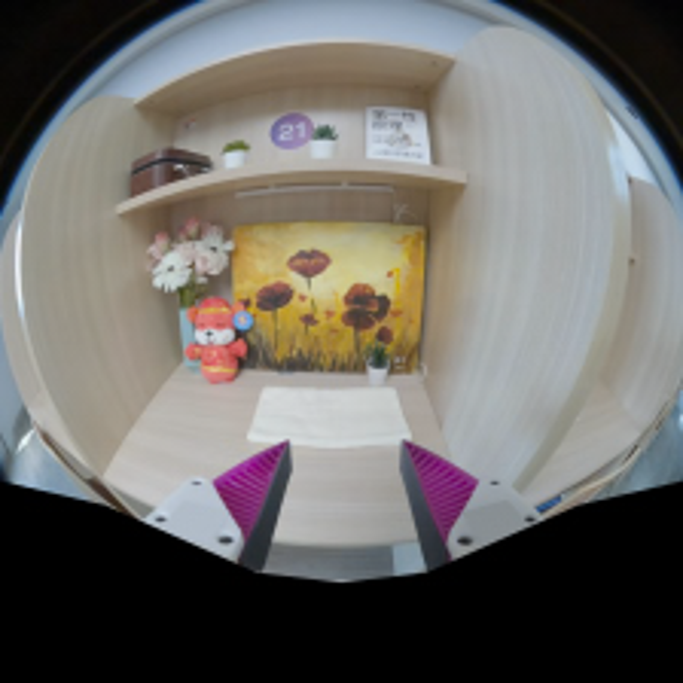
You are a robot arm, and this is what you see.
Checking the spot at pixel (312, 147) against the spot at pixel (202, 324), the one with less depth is the spot at pixel (312, 147).
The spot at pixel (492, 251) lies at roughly 12.9 inches from the camera.
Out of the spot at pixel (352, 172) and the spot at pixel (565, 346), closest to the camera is the spot at pixel (565, 346).
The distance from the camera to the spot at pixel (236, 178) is 14.8 inches.
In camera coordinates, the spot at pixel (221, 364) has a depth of 25.0 inches.
